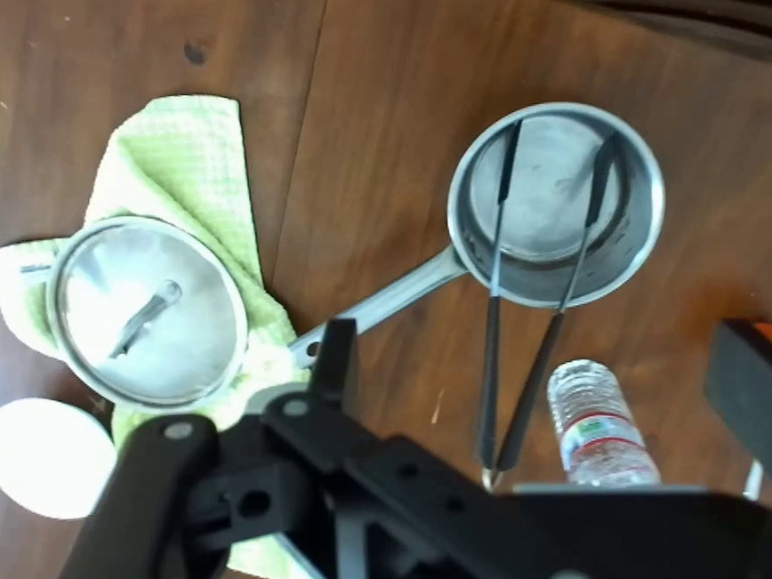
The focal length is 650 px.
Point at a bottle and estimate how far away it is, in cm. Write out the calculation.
Position in the image: (607, 462)
Edge pixels: (560, 446), (629, 415)
Size in the image = √((629 − 560)² + (446 − 415)²) = 76 px
Physical size ≈ 5.8 cm
Depth = focal length × physical size / size in the image = 650 × 5.8 / 76 = 49.6 cm
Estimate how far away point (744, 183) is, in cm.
53.7
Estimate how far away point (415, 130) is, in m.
0.542
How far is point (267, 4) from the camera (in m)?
0.518
